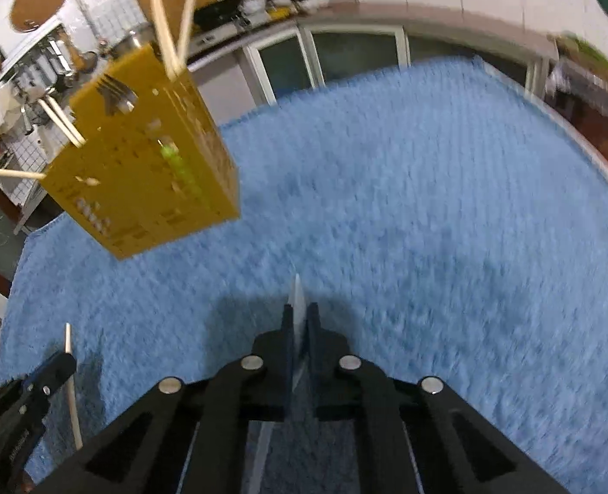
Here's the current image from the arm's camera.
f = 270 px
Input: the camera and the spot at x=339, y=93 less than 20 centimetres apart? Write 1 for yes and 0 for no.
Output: 0
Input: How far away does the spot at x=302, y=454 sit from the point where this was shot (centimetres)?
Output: 11.6 centimetres
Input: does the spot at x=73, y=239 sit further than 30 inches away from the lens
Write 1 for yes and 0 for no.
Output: 0
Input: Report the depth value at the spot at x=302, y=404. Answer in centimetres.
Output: 13.3 centimetres
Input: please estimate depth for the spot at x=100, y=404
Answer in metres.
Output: 0.150 metres
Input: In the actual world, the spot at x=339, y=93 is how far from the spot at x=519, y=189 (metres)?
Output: 0.258 metres
